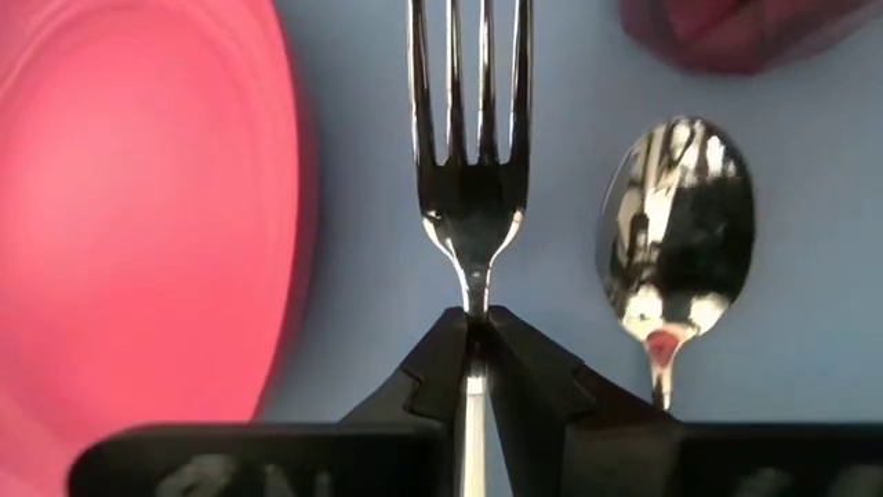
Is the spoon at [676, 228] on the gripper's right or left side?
right
